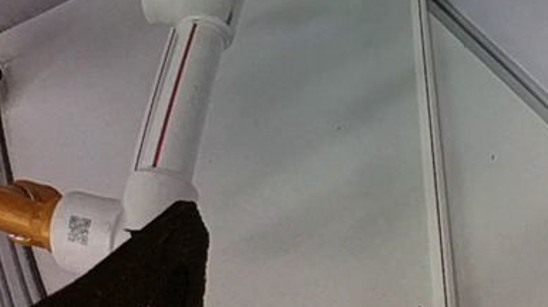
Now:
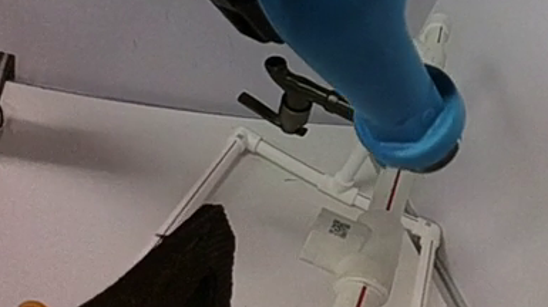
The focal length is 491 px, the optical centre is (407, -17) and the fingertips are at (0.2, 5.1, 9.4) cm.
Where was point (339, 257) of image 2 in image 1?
[174, 6]
